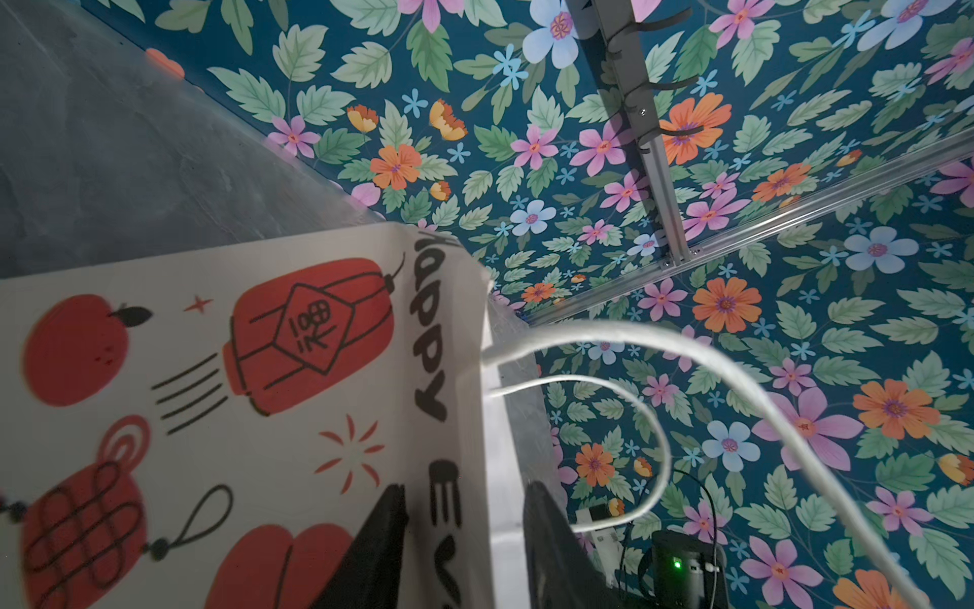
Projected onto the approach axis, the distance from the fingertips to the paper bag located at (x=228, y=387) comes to 30 millimeters.
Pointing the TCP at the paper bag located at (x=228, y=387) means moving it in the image up.
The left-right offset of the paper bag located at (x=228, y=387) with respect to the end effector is 78 millimeters to the left.
